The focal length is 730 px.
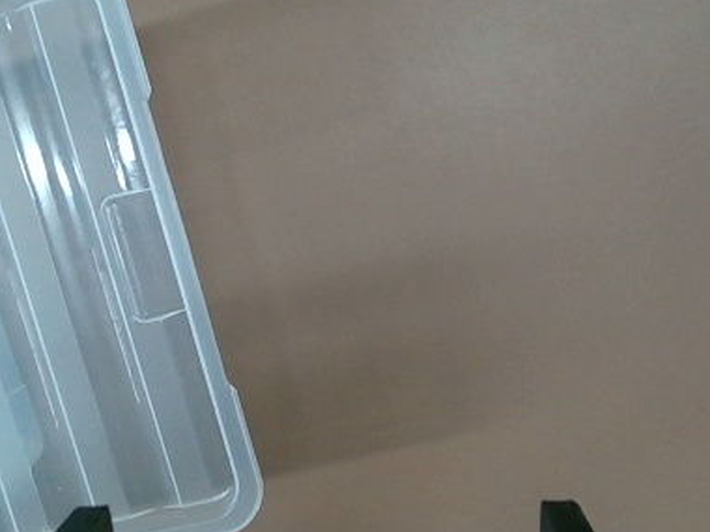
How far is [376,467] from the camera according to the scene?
667 millimetres

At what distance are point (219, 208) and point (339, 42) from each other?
17.8 cm

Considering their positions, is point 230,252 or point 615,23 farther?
point 230,252

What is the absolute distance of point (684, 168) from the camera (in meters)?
0.601

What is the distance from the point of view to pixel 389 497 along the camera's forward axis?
2.199 feet

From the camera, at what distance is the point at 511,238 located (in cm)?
62.4

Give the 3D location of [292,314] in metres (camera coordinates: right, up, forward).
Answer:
(-0.056, -0.043, 0.653)

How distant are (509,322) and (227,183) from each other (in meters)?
0.277

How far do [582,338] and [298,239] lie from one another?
26.5cm

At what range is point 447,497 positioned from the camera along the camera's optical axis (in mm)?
665

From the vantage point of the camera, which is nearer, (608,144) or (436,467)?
(608,144)

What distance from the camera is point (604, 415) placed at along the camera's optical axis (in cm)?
64.0

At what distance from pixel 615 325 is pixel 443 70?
0.268 metres

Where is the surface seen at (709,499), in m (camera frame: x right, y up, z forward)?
(0.320, -0.211, 0.643)

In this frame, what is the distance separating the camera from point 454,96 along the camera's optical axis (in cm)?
61.0

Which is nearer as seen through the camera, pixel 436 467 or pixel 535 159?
pixel 535 159

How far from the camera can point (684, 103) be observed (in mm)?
593

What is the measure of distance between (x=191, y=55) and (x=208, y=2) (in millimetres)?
46

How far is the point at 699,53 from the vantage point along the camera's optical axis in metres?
0.586

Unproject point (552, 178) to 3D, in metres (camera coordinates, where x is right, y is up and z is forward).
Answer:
(0.169, 0.075, 0.613)

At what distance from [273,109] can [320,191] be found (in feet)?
0.267
